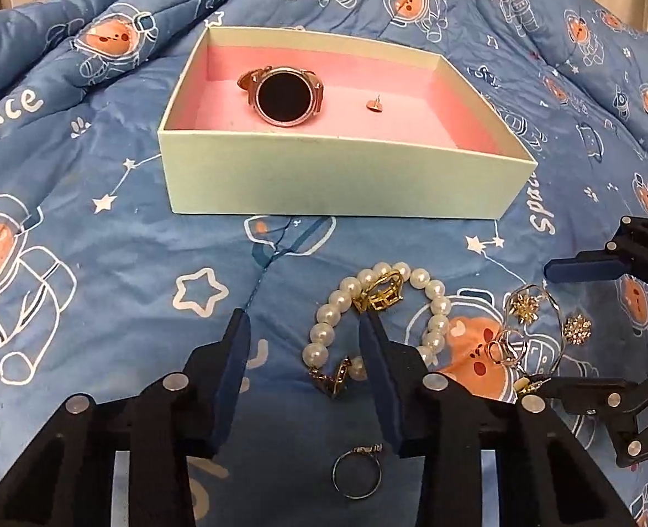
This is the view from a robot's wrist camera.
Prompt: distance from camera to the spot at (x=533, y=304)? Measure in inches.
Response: Depth: 6.5 in.

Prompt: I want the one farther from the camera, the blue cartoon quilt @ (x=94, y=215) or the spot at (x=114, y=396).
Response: the blue cartoon quilt @ (x=94, y=215)

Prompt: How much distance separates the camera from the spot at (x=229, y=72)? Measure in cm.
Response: Estimated at 23.1 cm.

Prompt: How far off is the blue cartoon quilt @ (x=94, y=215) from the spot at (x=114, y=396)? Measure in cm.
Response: Looks like 8.8 cm.

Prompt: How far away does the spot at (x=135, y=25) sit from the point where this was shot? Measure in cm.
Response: 19.2 cm or so.

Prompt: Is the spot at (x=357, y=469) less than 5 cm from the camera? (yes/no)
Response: no

